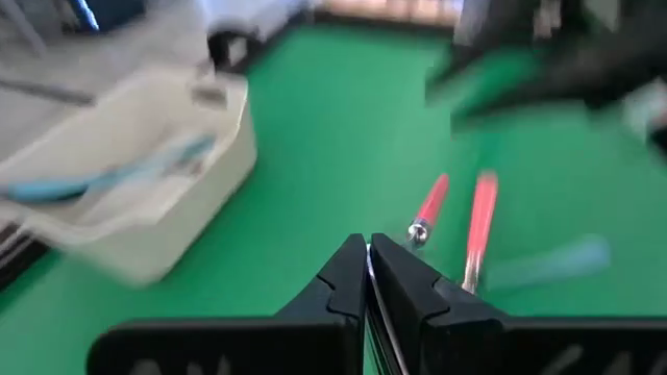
**If you measured straight from the spot at column 543, row 149 to the spot at column 176, row 76 with a ruler, what would you get?
(A) 69.8 cm
(B) 40.0 cm**
(B)

**what is the distance from camera to the spot at column 543, row 149 minus the distance to the spot at column 402, row 351
(A) 28.3 cm
(B) 51.9 cm
(C) 95.2 cm
(D) 174.7 cm**
(A)

**How far is the spot at column 402, row 351 located from the spot at column 48, row 39?
(A) 47.9 cm
(B) 397.6 cm
(C) 196.4 cm
(D) 97.0 cm**
(B)

**Depth check: which is nearer the camera, the spot at column 422, row 209 or the spot at column 48, row 39?
(A) the spot at column 48, row 39
(B) the spot at column 422, row 209**
(B)

